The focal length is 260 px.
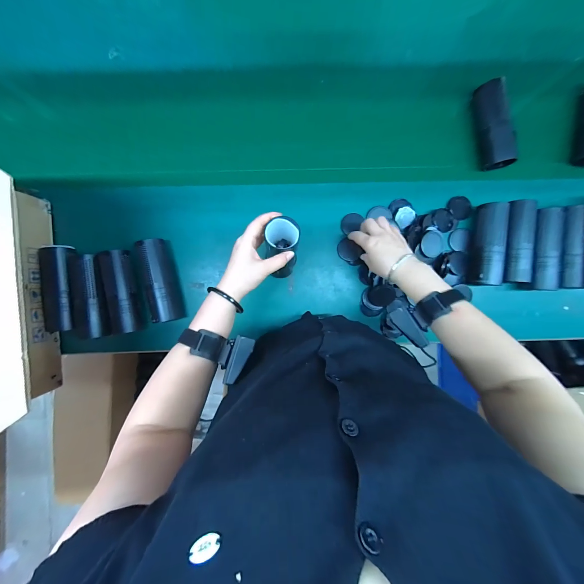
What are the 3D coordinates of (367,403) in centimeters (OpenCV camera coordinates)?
(5.5, 8.2, 19.2)

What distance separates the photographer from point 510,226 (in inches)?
20.43

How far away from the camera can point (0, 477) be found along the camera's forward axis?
4.178 feet

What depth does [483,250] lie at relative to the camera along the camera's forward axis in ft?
1.750

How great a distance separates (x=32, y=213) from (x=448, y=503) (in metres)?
0.727

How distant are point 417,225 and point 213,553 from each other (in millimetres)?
573

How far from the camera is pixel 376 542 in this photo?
13.7 cm

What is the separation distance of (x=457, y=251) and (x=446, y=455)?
494mm

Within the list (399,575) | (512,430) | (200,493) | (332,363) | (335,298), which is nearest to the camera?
(399,575)

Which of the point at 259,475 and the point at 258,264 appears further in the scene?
the point at 258,264

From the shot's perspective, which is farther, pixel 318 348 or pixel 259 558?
pixel 318 348

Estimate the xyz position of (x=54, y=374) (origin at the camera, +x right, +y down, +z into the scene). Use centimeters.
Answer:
(-47.8, 16.6, 52.9)

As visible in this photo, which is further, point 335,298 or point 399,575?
point 335,298

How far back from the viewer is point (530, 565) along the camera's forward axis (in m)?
0.129

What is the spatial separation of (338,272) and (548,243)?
41.4 centimetres

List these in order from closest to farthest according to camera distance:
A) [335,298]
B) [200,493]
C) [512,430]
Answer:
[200,493] < [512,430] < [335,298]

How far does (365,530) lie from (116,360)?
0.984m

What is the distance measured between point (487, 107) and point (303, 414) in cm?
68.7

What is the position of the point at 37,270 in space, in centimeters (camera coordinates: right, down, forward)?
(-49.2, -4.2, 50.8)

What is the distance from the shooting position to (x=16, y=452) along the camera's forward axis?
4.209 feet

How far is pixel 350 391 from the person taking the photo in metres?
0.207

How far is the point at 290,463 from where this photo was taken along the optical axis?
161 millimetres

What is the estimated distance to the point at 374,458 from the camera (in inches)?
6.39
